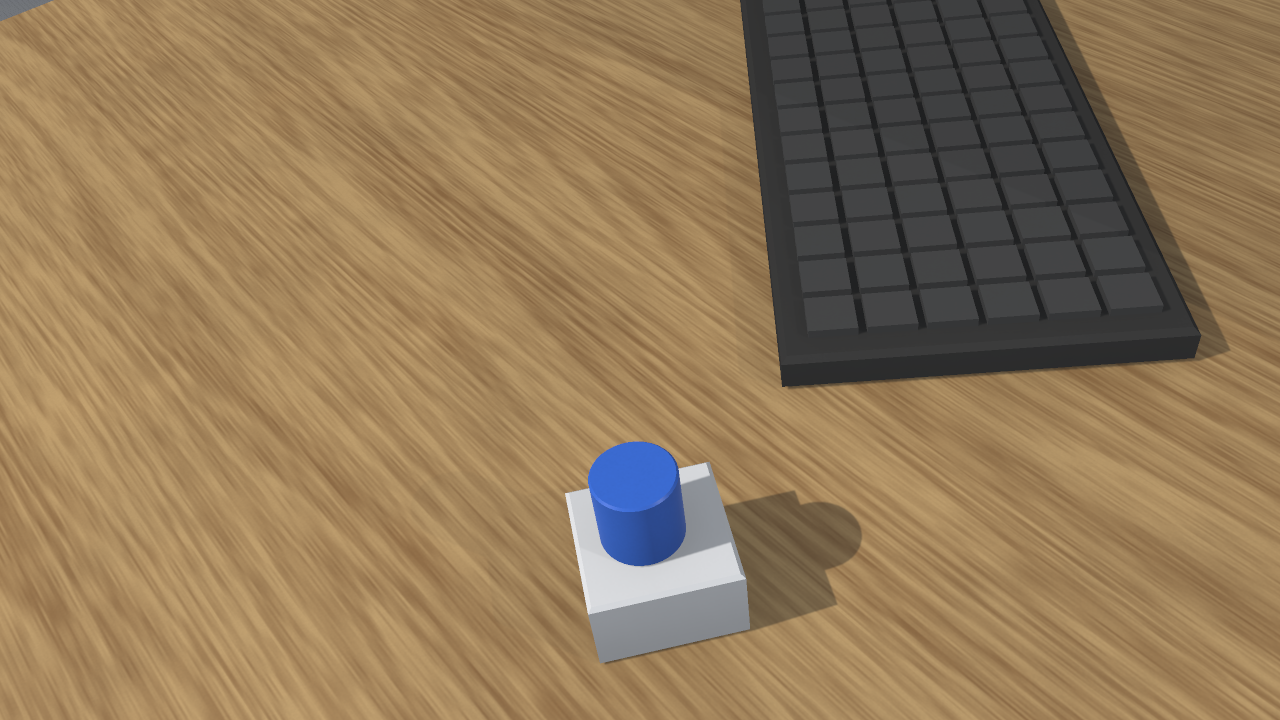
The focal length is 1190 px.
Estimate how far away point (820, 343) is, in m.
0.381
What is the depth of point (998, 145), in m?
0.444
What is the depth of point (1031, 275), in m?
0.393
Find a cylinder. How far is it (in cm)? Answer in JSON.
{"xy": [638, 503], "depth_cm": 29.6}
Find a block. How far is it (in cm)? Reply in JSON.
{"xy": [667, 587], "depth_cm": 30.6}
